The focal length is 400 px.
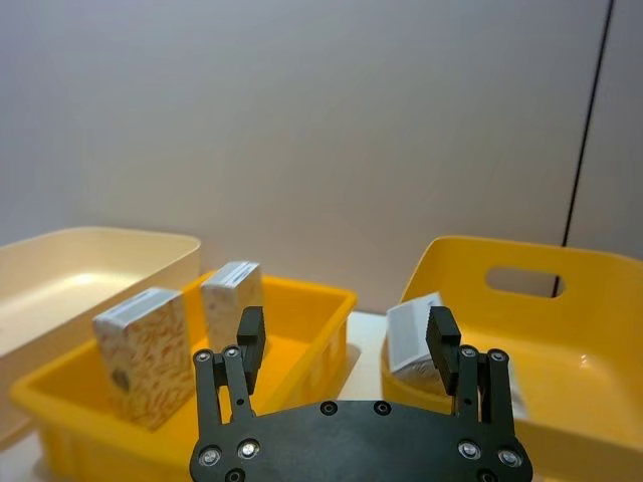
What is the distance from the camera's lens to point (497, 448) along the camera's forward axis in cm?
10.6

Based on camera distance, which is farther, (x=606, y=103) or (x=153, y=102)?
(x=153, y=102)

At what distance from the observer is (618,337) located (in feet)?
1.270

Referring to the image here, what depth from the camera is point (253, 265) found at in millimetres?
389

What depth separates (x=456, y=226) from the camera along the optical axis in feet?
1.508

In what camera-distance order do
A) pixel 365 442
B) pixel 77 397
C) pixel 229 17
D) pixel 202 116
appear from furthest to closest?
pixel 202 116, pixel 229 17, pixel 77 397, pixel 365 442

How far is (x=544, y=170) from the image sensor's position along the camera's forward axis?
1.365 ft

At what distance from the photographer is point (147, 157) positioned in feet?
1.829

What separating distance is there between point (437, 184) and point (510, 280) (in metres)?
0.143

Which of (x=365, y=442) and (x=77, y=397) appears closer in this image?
(x=365, y=442)

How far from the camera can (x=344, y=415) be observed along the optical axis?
115 mm

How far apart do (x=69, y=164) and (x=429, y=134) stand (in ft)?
1.760

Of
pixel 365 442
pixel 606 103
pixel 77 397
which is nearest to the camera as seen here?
pixel 365 442

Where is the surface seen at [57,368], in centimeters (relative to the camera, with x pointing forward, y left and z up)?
(28.6, 19.4, -9.3)

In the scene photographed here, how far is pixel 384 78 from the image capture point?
43.6 centimetres

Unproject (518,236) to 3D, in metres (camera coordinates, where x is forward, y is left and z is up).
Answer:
(0.443, -0.220, 0.005)

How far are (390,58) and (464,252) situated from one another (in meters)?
0.230

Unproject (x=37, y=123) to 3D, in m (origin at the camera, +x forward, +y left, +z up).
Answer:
(0.599, 0.438, 0.181)

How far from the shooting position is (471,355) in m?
0.150

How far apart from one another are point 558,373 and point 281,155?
1.292 ft

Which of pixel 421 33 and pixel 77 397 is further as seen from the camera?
pixel 421 33

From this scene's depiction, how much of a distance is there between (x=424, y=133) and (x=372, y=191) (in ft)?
0.292

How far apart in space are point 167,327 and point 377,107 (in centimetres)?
31.7
